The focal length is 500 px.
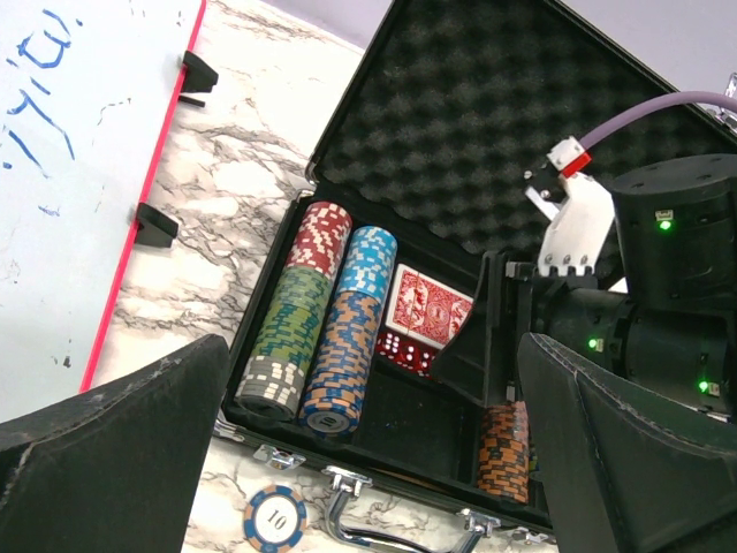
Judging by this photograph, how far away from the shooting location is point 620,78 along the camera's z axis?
34.0 cm

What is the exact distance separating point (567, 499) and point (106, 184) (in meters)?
0.32

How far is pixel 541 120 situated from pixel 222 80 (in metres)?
0.30

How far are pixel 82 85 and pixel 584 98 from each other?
0.33 metres

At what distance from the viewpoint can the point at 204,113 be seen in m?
0.45

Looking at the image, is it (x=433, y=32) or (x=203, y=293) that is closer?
(x=433, y=32)

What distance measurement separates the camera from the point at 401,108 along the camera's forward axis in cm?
37.7

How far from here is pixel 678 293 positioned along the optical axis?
0.22m

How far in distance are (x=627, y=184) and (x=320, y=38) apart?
1.517ft

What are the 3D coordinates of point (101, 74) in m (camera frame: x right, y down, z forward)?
(-0.169, -0.129, 0.327)

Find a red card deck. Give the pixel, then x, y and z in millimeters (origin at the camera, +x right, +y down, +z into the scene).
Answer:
[430,307], at (54, 26, 427)

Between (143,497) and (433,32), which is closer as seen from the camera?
(143,497)

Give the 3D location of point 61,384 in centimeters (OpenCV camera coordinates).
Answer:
(-16.5, 5.8, 27.6)

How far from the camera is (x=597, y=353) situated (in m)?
0.27

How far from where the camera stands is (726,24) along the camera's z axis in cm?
54.7

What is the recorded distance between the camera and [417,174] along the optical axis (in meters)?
0.41

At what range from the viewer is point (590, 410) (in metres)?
0.10

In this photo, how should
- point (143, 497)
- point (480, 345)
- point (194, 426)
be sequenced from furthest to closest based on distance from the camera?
point (480, 345)
point (194, 426)
point (143, 497)
